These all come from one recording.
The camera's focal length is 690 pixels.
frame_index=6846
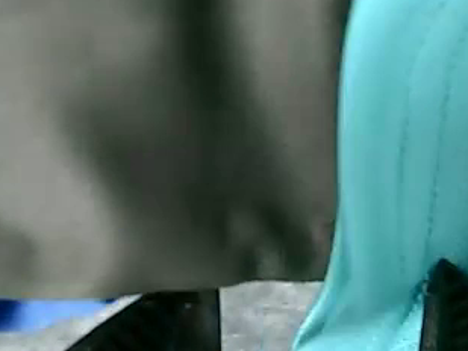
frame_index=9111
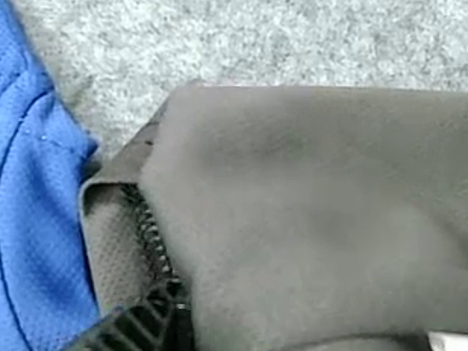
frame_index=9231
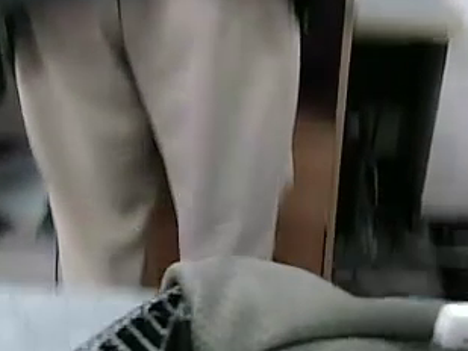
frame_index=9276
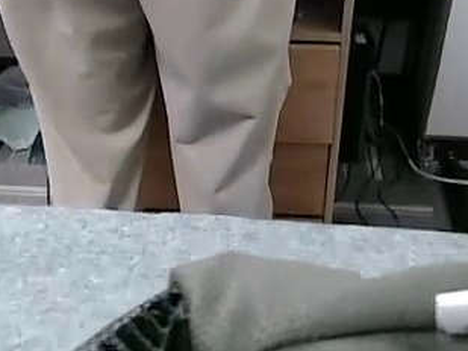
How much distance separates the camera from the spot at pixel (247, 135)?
In this image, the depth of the spot at pixel (247, 135) is roughly 0.811 metres.
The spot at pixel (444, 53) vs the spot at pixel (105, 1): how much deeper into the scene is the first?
Compared with the spot at pixel (105, 1), the spot at pixel (444, 53) is farther from the lens by 0.617 metres.
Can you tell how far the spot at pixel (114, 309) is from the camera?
The spot at pixel (114, 309) lies at roughly 0.470 metres from the camera.
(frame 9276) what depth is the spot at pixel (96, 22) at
The depth at the spot at pixel (96, 22) is 0.773 metres.
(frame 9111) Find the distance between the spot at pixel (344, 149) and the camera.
The spot at pixel (344, 149) appears at a camera distance of 0.135 metres.
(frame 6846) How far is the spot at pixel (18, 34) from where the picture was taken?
Along the camera's viewing axis, the spot at pixel (18, 34) is 0.091 metres out.
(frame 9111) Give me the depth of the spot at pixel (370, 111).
Looking through the camera, the spot at pixel (370, 111) is about 0.137 metres away.
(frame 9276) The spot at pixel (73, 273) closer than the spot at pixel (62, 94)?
Yes
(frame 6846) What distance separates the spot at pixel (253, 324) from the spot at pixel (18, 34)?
The spot at pixel (253, 324) and the spot at pixel (18, 34) are 0.072 metres apart.
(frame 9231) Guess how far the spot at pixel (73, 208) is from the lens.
Measured from the camera, the spot at pixel (73, 208) is 0.895 metres away.
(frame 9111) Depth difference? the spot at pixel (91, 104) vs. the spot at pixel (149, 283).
Relative to the spot at pixel (149, 283), the spot at pixel (91, 104) is further back by 0.034 metres.
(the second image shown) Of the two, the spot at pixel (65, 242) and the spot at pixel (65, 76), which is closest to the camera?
Of the spot at pixel (65, 242) and the spot at pixel (65, 76), the camera is closer to the spot at pixel (65, 242).
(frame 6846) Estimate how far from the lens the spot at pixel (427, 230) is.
The distance from the camera to the spot at pixel (427, 230) is 0.118 metres.
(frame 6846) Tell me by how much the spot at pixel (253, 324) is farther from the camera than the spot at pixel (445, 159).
The additional distance from the camera to the spot at pixel (253, 324), beyond the spot at pixel (445, 159), is 0.022 metres.
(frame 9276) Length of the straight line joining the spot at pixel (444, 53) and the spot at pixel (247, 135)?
The distance separating the spot at pixel (444, 53) and the spot at pixel (247, 135) is roughly 0.725 metres.
